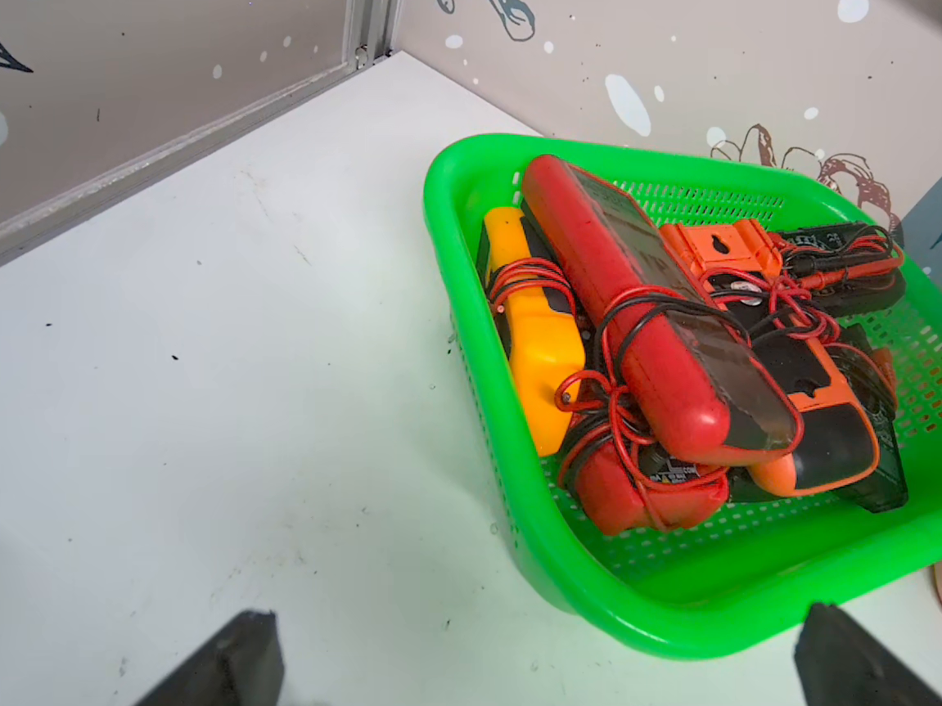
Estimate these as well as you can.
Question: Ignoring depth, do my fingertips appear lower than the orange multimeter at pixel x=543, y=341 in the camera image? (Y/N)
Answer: Y

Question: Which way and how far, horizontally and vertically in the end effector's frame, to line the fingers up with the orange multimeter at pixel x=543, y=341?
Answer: right: 1 millimetre and down: 29 millimetres

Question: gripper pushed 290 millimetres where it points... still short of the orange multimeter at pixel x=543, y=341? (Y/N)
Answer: N

